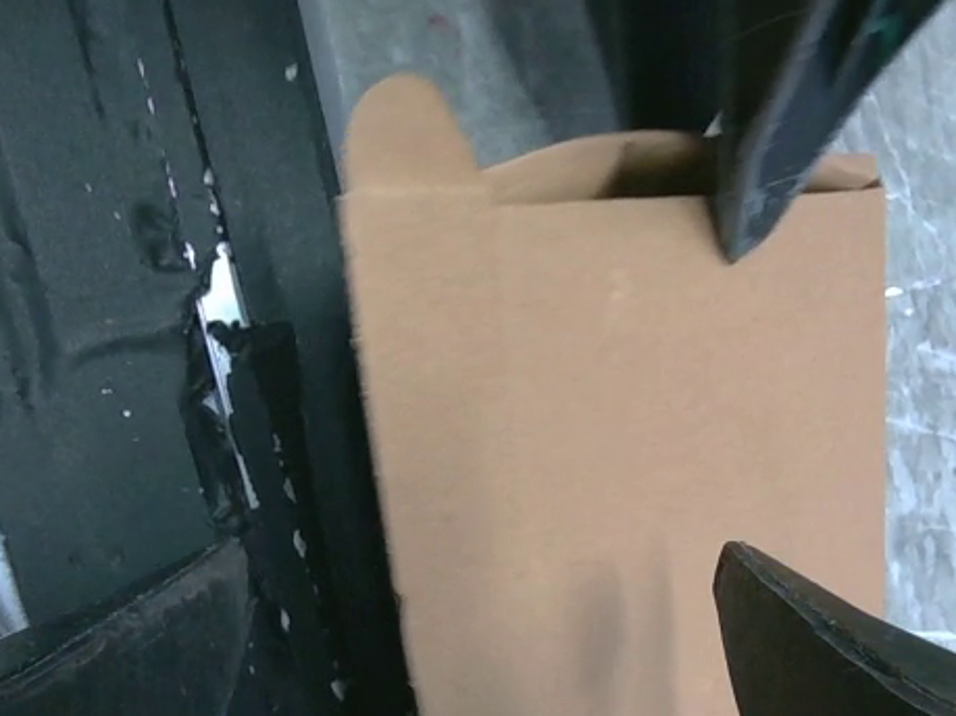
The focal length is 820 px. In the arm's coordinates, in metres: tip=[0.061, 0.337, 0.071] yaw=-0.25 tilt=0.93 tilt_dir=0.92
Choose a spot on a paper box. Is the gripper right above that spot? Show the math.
Paper box: pixel (602, 402)
Where the gripper would land: (479, 563)
Offset right in the picture ≈ 0.029 m
Offset up in the picture ≈ 0.029 m
Picture right, in the arm's axes = (cos(yaw), sin(yaw)) = (cos(-0.25), sin(-0.25)) = (0.969, -0.247)
Picture up, in the arm's axes = (-sin(yaw), cos(yaw)) = (0.247, 0.969)
Move = offset right × picture right + offset up × picture up = 0.029 × (0.969, -0.247) + 0.029 × (0.247, 0.969) = (0.035, 0.021) m
Goal = tip + move = (0.061, 0.337) + (0.035, 0.021) = (0.096, 0.358) m
Length of the move = √(0.035² + 0.021²) = 0.041 m
Lined up (within 0.02 m)? 0.041 ≥ 0.02, so no
